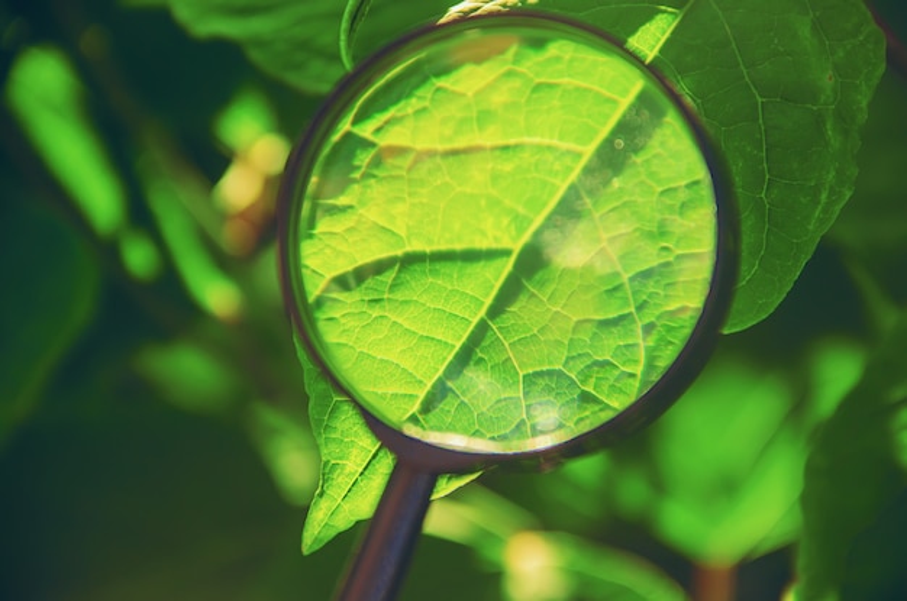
> How far away does the magnifying glass black rim @ (583, 440) sit from the point where this was shot in centimetres? Just the number.
21.3
> Which is farther out, the out-of-focus leaf @ (735, 455) or the point at (154, 439)?
point at (154, 439)
> So how far away from us is the magnifying glass lens @ (503, 236) in this picture in centimetres? Just the number.
22.2
> distance camera the point at (31, 22)
(Unit: centimetres) Just the number.
31.9
> which one is more distant the point at (225, 6) or the point at (254, 442)
point at (254, 442)
> How far would I have to move to get from the magnifying glass black rim @ (583, 440) to the magnifying glass lens @ (503, 236) in a straight line in centimetres? Just the number.
3.5
